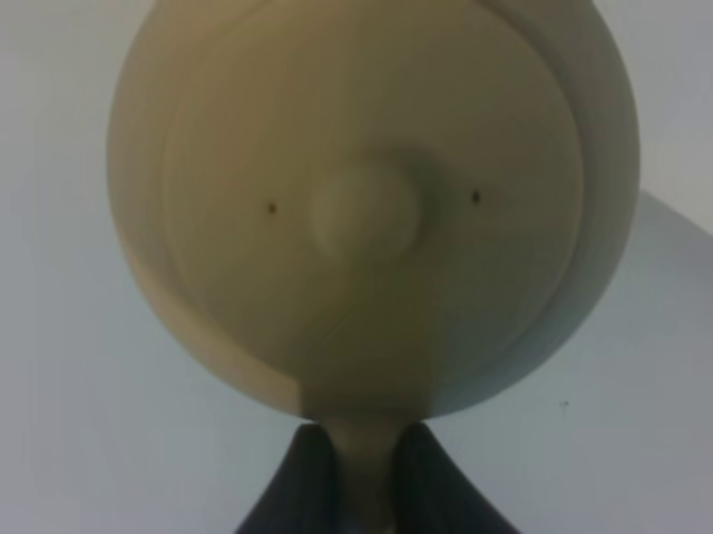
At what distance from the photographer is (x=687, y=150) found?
0.264 metres

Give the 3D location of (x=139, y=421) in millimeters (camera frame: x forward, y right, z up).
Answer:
(282, -89, -65)

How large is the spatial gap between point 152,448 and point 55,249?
9.1cm

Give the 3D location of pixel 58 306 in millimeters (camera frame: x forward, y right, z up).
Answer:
(264, -114, -16)

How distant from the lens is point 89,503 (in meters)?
0.284

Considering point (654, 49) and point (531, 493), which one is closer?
point (654, 49)

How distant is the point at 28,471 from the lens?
0.278 m

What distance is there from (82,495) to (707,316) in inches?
10.93

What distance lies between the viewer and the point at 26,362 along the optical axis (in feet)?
0.879

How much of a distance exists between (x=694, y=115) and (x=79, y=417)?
26.4 cm

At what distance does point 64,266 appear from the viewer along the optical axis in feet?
0.859

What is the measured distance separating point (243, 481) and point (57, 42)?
0.187 m

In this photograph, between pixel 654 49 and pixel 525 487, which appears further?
pixel 525 487

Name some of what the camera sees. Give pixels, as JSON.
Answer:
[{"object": "squat beige clay teapot", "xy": [373, 205]}]

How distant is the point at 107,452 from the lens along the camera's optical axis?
0.282 metres

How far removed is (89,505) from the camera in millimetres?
284

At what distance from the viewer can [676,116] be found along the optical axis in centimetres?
25.4
